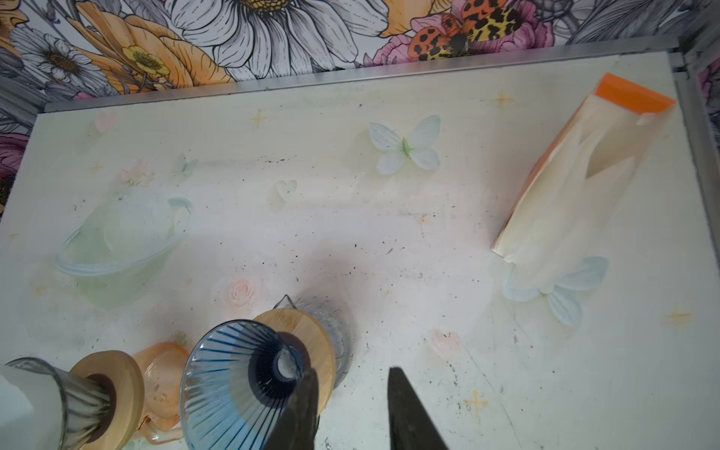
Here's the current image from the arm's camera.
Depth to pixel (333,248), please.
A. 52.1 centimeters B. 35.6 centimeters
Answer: B.
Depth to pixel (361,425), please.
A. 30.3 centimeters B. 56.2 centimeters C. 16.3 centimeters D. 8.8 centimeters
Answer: A.
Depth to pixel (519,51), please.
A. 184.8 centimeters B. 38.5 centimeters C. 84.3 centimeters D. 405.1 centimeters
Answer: B.
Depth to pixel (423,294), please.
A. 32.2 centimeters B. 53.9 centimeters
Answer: A.
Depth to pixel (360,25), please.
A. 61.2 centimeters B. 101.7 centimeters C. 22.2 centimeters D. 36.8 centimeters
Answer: D.
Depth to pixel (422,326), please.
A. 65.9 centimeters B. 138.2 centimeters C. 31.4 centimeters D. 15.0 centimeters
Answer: C.
